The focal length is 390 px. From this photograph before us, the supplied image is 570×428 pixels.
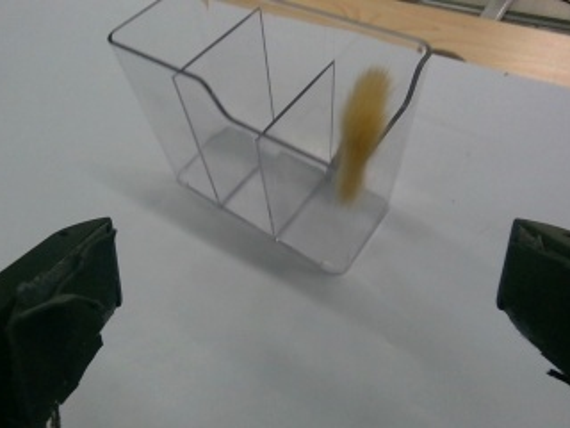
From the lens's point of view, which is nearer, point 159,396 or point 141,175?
point 159,396

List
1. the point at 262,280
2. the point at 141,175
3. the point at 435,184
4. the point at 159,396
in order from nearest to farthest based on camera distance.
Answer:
1. the point at 159,396
2. the point at 262,280
3. the point at 435,184
4. the point at 141,175

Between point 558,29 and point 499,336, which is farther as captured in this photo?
point 558,29

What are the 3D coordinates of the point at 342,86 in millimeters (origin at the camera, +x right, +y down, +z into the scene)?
(28, -62, 190)

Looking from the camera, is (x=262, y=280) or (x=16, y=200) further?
(x=16, y=200)

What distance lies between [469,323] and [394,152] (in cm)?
9.1

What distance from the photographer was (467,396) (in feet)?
0.561

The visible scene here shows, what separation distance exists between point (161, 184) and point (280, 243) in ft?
0.304

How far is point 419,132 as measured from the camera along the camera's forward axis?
0.851 ft

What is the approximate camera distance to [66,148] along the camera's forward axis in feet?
0.911

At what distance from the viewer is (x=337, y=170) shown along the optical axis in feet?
0.460

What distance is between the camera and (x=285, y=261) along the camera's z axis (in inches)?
8.44

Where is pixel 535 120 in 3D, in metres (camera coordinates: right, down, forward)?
(0.164, -0.061, 0.258)

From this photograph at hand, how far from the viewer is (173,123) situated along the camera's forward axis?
0.188 m

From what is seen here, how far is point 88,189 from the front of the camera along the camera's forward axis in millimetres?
254

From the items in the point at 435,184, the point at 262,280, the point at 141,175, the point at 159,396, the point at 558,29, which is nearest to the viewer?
the point at 159,396

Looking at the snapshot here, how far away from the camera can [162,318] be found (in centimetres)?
20.1

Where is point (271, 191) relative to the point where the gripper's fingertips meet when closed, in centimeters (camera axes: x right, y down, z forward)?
(-1.1, -1.7, 6.4)

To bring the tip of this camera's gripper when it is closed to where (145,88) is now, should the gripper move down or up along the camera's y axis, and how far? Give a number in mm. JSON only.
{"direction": "up", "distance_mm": 65}

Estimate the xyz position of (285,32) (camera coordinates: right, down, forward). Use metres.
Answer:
(0.000, -0.086, 0.185)

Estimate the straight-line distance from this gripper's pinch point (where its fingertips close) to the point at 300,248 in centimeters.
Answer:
9.8

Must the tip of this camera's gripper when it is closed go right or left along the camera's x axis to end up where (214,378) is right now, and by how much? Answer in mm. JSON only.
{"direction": "left", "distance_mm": 38}

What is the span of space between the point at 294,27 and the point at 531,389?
192mm

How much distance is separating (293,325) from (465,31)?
312mm

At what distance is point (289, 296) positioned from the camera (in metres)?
0.203

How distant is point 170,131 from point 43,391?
0.155 meters

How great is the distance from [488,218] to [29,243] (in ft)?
0.899
